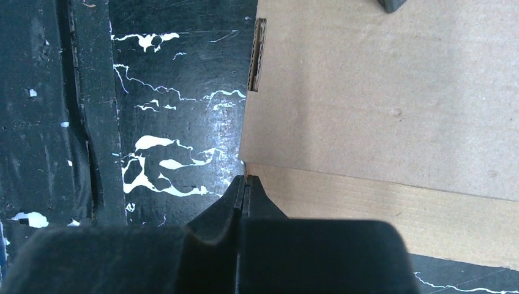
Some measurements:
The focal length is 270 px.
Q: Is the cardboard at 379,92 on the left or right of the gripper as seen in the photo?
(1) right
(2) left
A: 1
